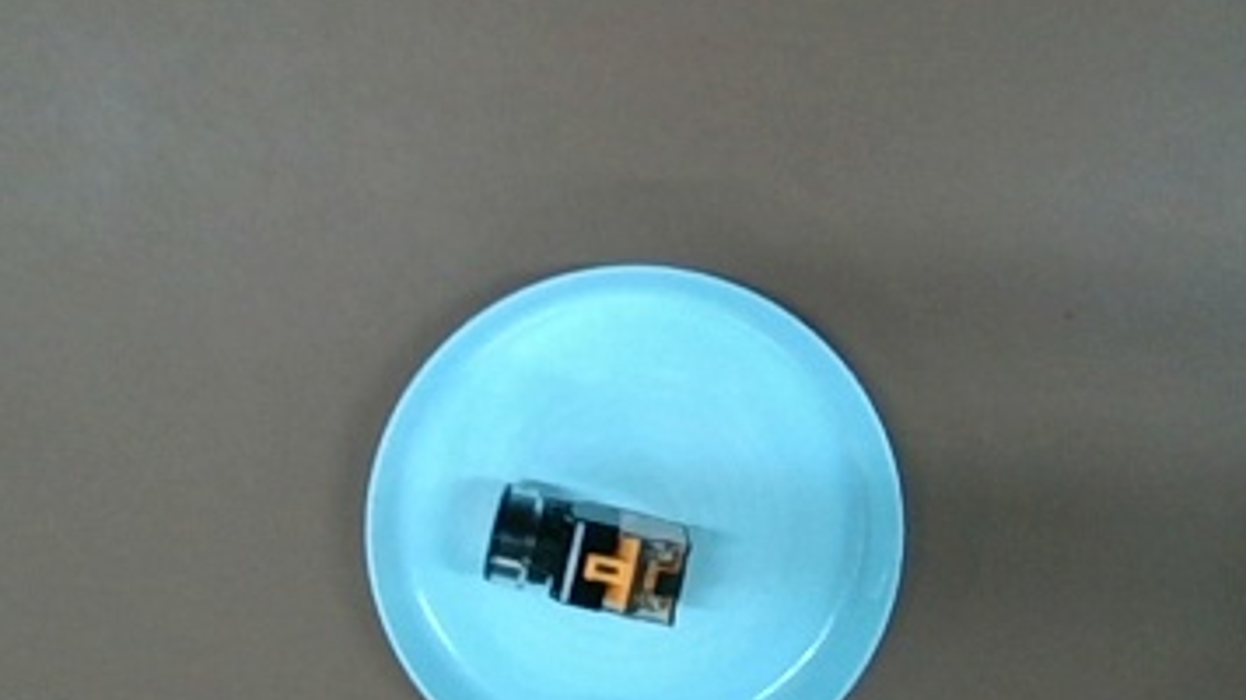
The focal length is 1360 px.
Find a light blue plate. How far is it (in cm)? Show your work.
Position in the image: (645, 390)
Edges: (369, 530), (901, 530)
Span in the image = 901 - 369 = 532 px
True span ~ 18.7 cm
Depth = focal length * true span / span in the image = 1360 * 18.7 / 532 = 47.8 cm
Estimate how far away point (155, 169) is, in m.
0.487
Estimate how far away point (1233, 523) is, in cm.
48.6
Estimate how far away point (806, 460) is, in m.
0.479
